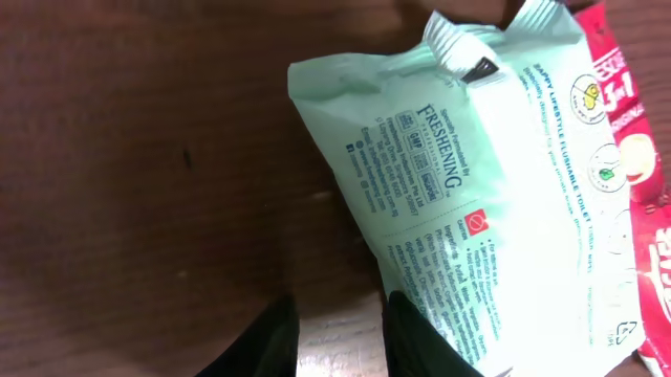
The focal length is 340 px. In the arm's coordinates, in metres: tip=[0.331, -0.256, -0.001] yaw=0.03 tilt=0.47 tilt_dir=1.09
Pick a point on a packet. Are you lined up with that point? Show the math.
Packet: at (459, 127)
Spot straight below the gripper: (327, 297)
Gap right in the image: about 0.028 m
Gap up in the image: about 0.050 m
Image right, in the arm's axes = (cos(yaw), sin(yaw)) = (cos(0.03), sin(0.03)) = (1.000, 0.030)
Image up, in the arm's axes = (-sin(yaw), cos(yaw)) = (-0.030, 1.000)
Move = gap right * image right + gap up * image up = 0.028 * (1.000, 0.030) + 0.050 * (-0.030, 1.000) = (0.026, 0.051) m
Target = tip + move = (0.331, -0.256) + (0.026, 0.051) = (0.357, -0.205) m
Length of the move = sqrt(0.026^2 + 0.051^2) = 0.057 m
Lined up (within 0.02 m)? 0.057 >= 0.02, so no
